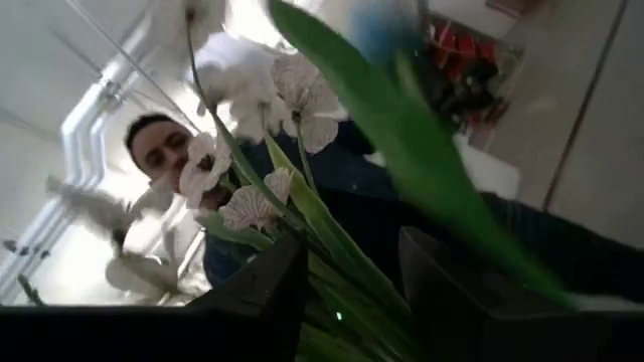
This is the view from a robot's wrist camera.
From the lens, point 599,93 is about 2.21 m away.
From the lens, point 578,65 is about 2.63 m away.
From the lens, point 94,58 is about 2.12 m away.
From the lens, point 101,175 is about 2.32 m away.
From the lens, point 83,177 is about 2.22 m away.
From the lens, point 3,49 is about 1.73 m away.
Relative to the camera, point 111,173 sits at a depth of 2.44 m.
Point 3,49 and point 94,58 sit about 0.45 m from each other.
